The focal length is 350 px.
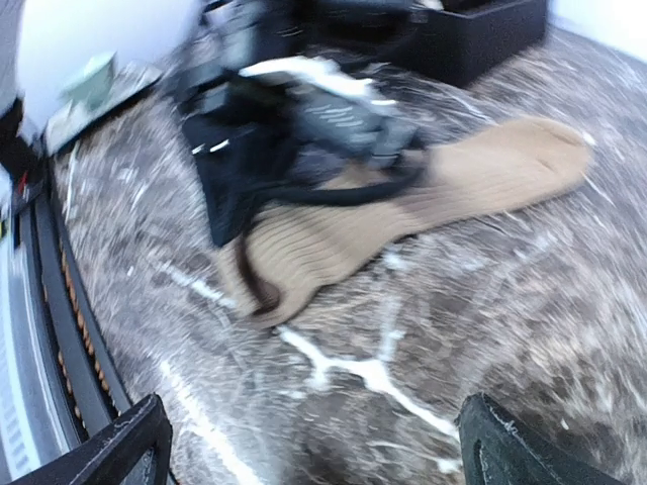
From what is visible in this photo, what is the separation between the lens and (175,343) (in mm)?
188

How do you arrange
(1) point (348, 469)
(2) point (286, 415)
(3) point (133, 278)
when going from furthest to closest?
(3) point (133, 278)
(2) point (286, 415)
(1) point (348, 469)

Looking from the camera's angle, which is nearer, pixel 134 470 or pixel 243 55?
pixel 134 470

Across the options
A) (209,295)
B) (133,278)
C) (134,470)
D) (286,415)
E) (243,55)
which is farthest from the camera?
(133,278)

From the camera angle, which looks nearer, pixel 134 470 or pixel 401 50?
pixel 134 470

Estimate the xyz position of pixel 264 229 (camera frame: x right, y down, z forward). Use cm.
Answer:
(-3.1, -0.8, 21.5)

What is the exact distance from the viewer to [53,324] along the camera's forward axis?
214 millimetres

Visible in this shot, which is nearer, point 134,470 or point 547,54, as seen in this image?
point 134,470

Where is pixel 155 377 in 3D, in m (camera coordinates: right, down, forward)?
(-0.092, 0.078, 0.176)

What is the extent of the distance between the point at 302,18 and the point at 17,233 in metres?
0.38

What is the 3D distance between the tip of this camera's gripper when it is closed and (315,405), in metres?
0.06

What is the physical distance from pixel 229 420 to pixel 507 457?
13.1cm

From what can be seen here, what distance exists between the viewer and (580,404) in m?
0.12

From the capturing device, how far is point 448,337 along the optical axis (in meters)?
0.16

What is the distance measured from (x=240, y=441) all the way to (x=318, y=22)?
0.810ft

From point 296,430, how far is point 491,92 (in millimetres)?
323

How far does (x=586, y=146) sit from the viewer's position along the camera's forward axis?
0.20 meters

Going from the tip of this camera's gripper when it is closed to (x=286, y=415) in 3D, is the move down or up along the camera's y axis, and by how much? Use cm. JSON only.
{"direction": "down", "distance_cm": 3.1}

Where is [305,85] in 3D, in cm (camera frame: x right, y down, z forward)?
(-0.4, -7.6, 15.5)

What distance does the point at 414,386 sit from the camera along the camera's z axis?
149mm

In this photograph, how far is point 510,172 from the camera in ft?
0.69

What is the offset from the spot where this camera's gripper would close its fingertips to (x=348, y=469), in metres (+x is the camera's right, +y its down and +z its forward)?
(0.015, 0.049, 0.038)

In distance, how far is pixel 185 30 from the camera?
63.1cm

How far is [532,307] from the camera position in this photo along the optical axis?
15.7 centimetres

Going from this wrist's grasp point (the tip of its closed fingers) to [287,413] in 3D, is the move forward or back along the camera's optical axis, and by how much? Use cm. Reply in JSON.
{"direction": "forward", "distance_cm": 5.9}

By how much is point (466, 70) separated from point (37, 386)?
442 mm

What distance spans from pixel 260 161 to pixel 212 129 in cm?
3.4
